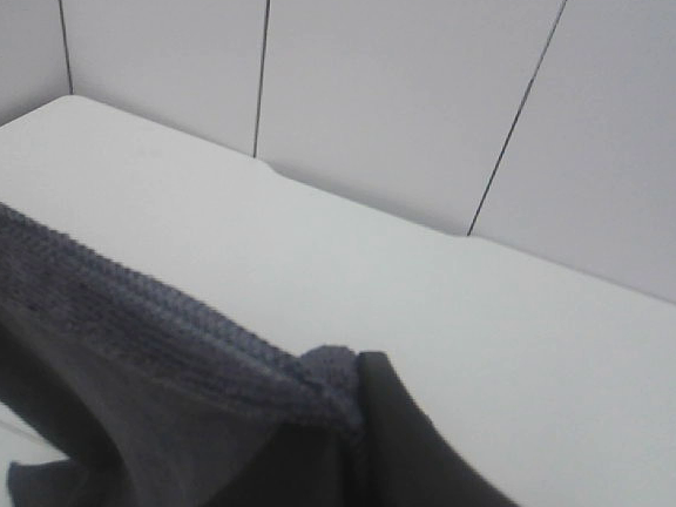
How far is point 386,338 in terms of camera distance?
0.629 meters

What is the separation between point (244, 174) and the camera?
0.805 metres

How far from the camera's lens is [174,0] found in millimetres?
733

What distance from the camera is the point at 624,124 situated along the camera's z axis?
2.130 ft

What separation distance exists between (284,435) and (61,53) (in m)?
0.900

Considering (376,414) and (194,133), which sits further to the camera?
(194,133)

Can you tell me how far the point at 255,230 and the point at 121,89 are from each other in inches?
12.31

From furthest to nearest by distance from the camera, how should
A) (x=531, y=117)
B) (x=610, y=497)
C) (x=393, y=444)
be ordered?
(x=531, y=117) > (x=610, y=497) > (x=393, y=444)

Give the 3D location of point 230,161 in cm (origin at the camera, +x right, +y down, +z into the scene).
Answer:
(-15.0, -12.9, 82.3)

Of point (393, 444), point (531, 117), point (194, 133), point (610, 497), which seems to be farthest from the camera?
point (194, 133)

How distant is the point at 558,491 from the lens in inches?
20.95

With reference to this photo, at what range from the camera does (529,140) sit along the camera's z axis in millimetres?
691

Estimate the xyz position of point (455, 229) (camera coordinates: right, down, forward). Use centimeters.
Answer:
(16.1, -3.3, 79.9)

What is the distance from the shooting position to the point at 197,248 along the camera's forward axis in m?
0.679

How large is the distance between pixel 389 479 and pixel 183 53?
2.566 feet

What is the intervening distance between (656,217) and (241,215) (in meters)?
0.504

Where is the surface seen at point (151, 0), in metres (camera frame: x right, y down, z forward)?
(-0.233, -0.318, 0.744)

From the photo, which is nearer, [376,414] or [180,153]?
[376,414]

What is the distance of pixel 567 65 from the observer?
0.632m

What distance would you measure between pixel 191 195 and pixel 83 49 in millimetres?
278

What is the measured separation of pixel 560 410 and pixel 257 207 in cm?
42.6

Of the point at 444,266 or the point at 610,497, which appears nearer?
the point at 610,497

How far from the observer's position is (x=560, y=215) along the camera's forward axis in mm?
737
